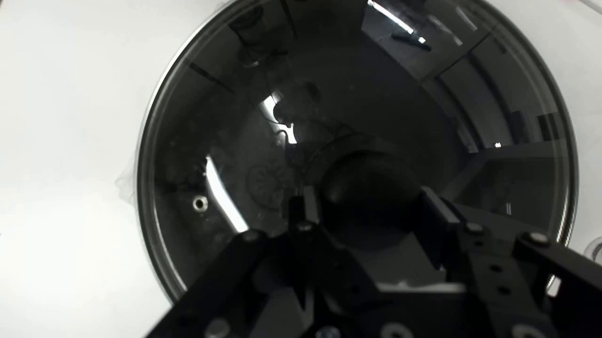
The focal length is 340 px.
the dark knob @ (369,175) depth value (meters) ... 0.161
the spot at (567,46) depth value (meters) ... 0.312
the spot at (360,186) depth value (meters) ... 0.160
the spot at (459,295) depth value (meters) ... 0.095
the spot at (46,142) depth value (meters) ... 0.330
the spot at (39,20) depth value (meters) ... 0.321
